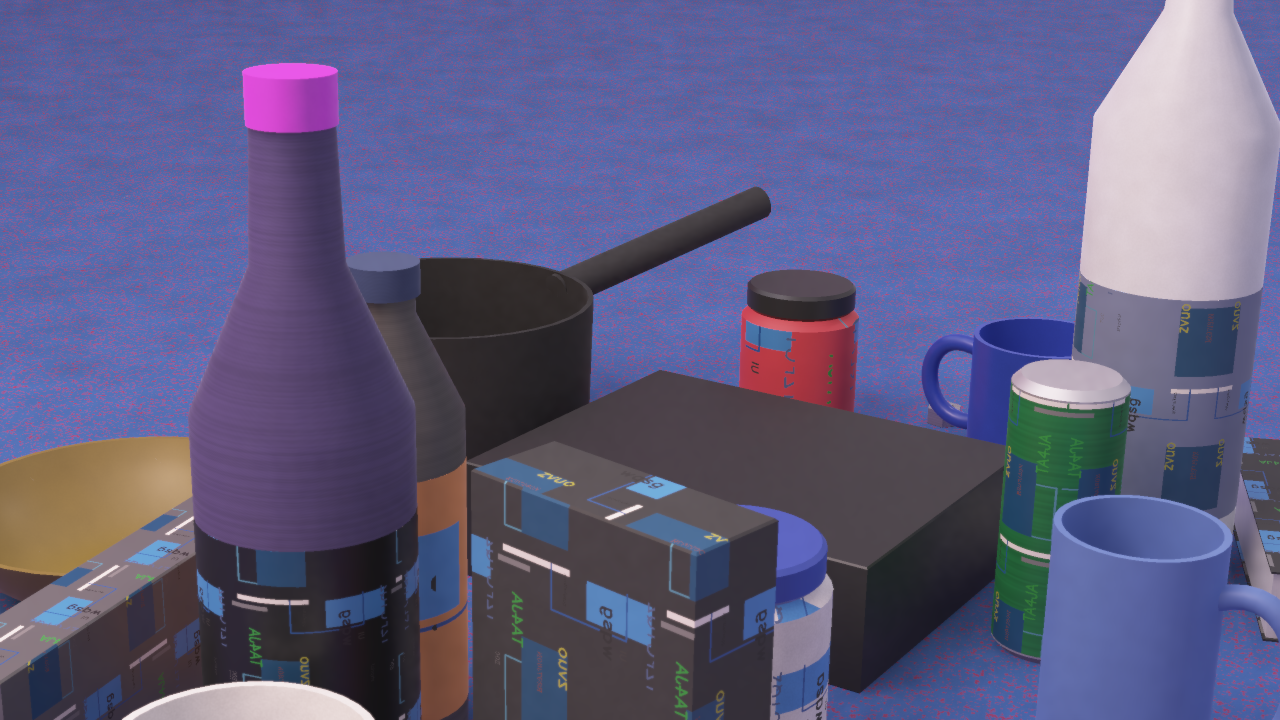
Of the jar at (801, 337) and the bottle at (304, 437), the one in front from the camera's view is the bottle.
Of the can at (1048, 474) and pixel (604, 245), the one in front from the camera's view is the can at (1048, 474).
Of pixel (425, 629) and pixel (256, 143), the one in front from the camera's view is pixel (256, 143).
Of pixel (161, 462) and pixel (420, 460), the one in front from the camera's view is pixel (420, 460).
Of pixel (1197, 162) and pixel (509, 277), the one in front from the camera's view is pixel (1197, 162).
